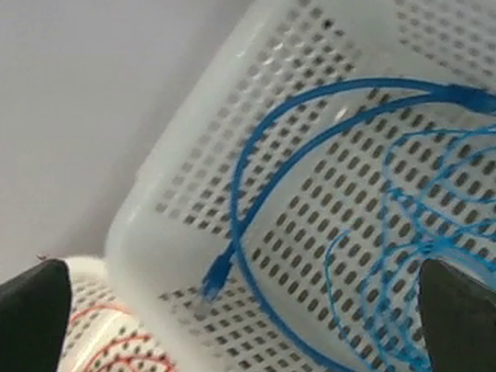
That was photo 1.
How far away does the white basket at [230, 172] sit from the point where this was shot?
The white basket at [230, 172] lies at roughly 0.401m from the camera.
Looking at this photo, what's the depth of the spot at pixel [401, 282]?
By my estimate, the spot at pixel [401, 282] is 0.384m from the camera.
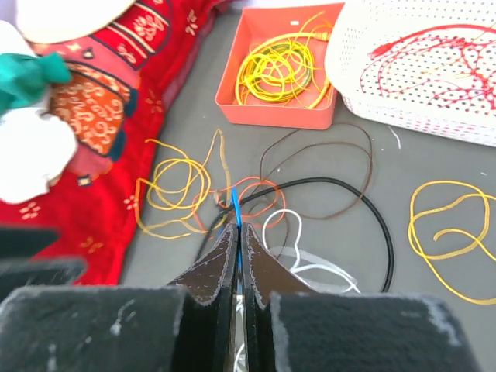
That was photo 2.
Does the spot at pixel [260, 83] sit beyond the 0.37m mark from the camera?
yes
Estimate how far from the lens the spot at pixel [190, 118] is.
The distance between the lens and the spot at pixel [190, 118] is 0.565m.
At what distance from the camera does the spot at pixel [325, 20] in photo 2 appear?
Relative to the camera, the spot at pixel [325, 20] in photo 2 sits at a depth of 0.512m.
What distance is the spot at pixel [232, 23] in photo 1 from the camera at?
The depth of the spot at pixel [232, 23] in photo 1 is 0.417m.
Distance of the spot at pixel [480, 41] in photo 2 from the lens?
The distance from the camera to the spot at pixel [480, 41] in photo 2 is 0.457m.
